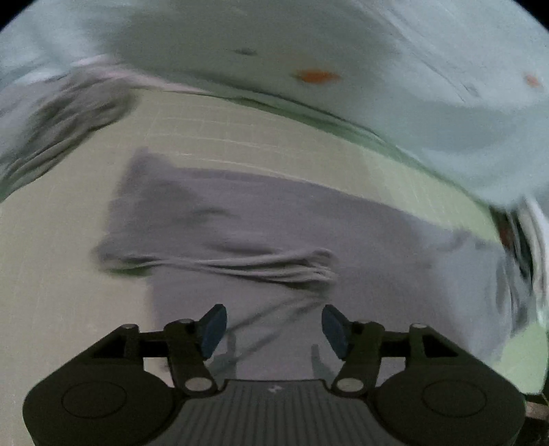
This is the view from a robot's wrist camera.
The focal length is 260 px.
### which is deeper the spot at pixel (289, 108) or the spot at pixel (317, 44)
The spot at pixel (289, 108)

### quick q: the spot at pixel (339, 205) farther from cam than the spot at pixel (175, 71)?
No

### Would the spot at pixel (163, 250) be farther from the viewpoint than the spot at pixel (115, 117)?
No

### what is distance between the spot at pixel (175, 71) and the spot at pixel (422, 219)
A rough figure will do.
475 mm

### The spot at pixel (422, 219) is how far from the camera? A rough figure will do.
344 mm

### How far is the spot at pixel (317, 44) from the spot at pixel (115, 117)? A rough figure will do.
310 mm

